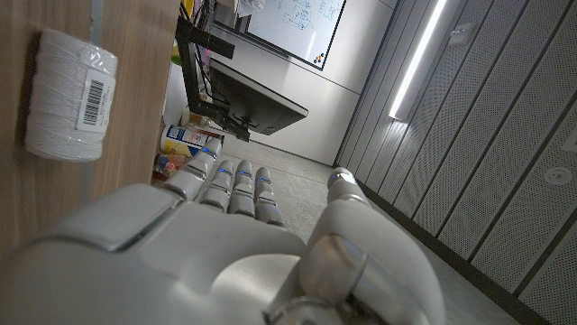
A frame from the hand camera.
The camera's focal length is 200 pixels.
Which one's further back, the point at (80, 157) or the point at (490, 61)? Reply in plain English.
The point at (490, 61) is the farther one.
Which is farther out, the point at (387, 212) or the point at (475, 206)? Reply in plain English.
The point at (387, 212) is the farther one.
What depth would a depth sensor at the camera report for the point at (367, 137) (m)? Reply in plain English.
The point at (367, 137) sits about 2.09 m away.
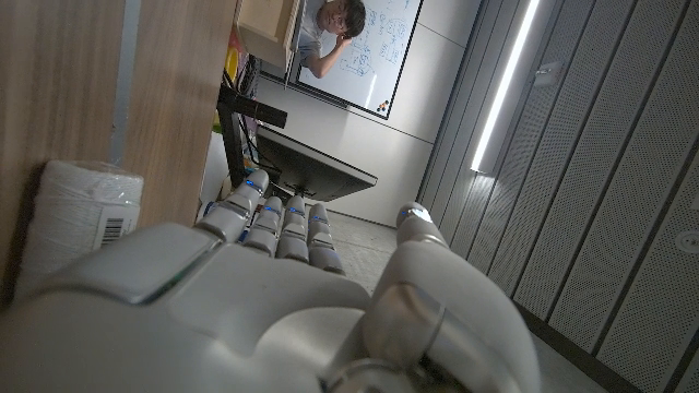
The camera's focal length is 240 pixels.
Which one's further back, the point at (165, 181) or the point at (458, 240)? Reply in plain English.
The point at (458, 240) is the farther one.
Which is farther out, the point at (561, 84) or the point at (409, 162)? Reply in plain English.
The point at (409, 162) is the farther one.
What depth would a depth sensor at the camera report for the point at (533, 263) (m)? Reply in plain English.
The point at (533, 263) sits about 1.33 m away.
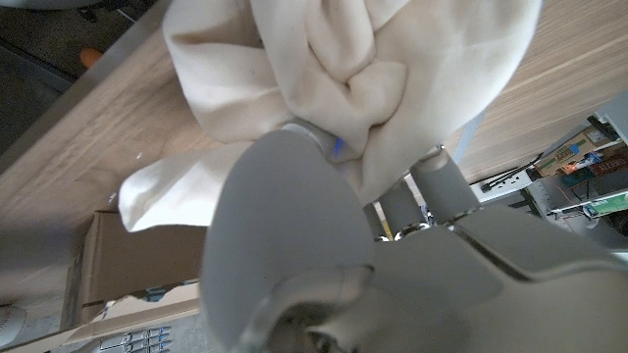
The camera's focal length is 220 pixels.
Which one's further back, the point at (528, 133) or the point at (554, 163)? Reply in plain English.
The point at (554, 163) is the farther one.
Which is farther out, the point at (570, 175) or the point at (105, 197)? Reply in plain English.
The point at (570, 175) is the farther one.
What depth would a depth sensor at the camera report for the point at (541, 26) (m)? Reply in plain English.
The point at (541, 26) sits about 0.16 m away.
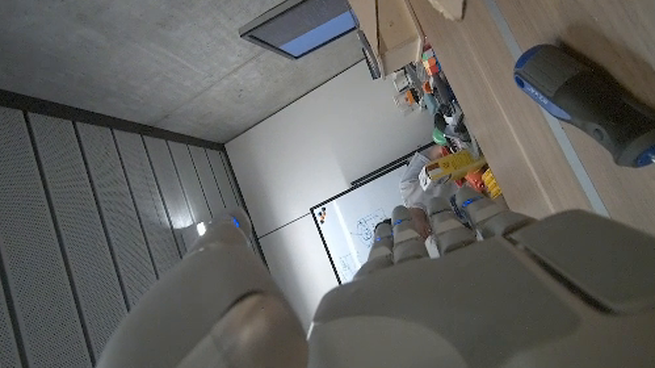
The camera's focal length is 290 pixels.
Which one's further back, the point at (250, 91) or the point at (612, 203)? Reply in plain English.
The point at (250, 91) is the farther one.
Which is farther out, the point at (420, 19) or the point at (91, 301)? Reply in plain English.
The point at (91, 301) is the farther one.
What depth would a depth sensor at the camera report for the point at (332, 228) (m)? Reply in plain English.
The point at (332, 228) sits about 2.10 m away.
